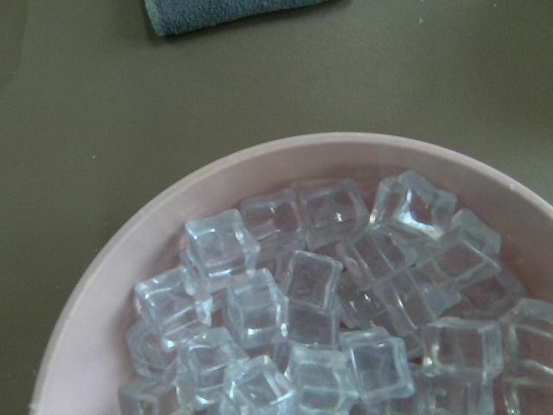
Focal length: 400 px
[request] Planning a pinch grasp on the ice located at (334, 212): how wide is it (m)? Answer in a sentence.
[reply] The width across the ice located at (334, 212) works out to 0.025 m.
